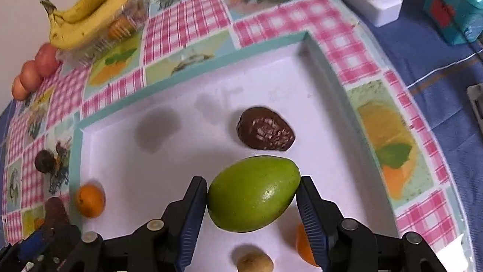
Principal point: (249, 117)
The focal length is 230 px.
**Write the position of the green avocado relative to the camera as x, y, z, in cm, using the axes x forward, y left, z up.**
(9.8, -0.2, -3.1)

